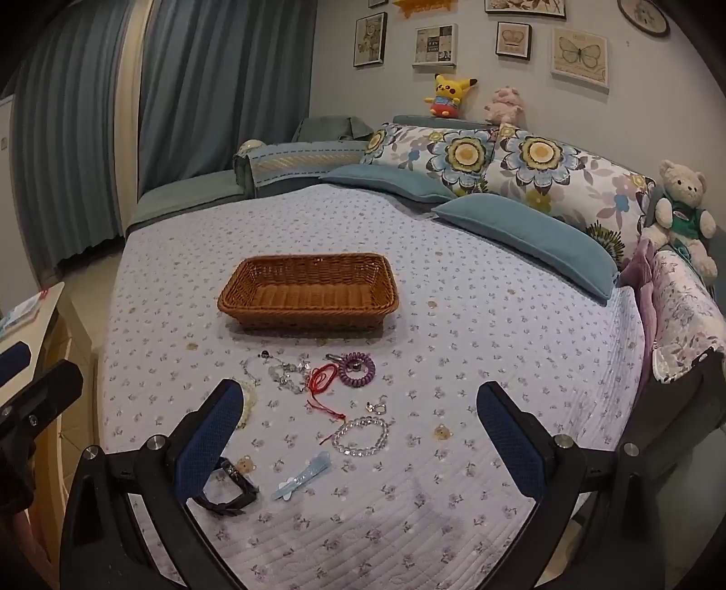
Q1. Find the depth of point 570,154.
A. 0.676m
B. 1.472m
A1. A

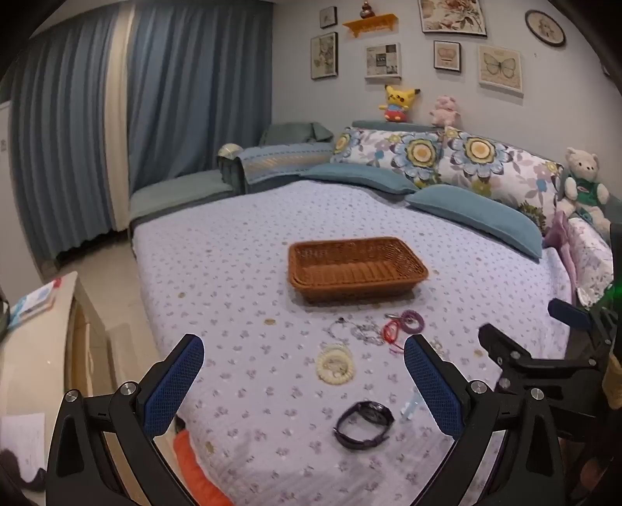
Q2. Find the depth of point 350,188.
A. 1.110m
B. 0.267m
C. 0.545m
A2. A

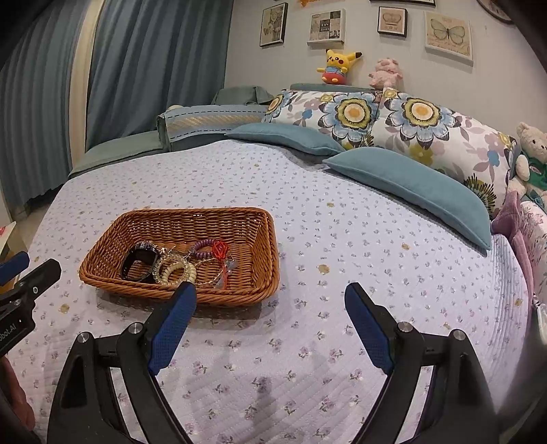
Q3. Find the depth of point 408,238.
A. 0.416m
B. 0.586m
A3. A

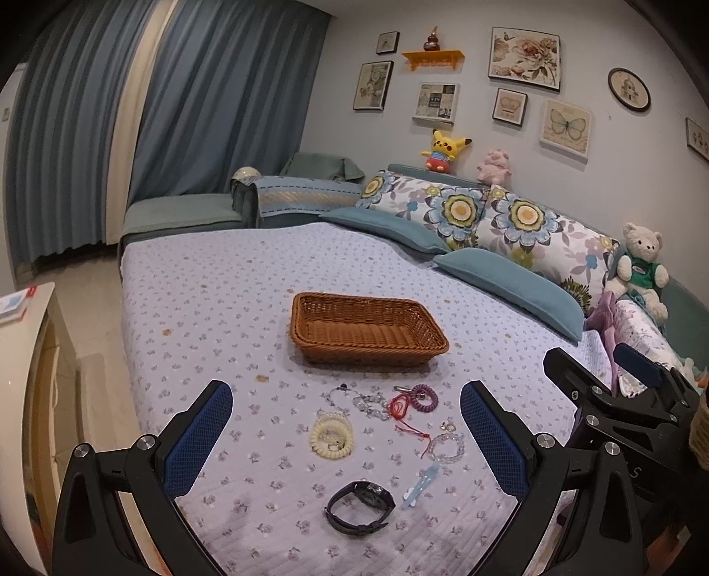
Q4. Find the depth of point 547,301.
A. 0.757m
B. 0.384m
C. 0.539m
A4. A

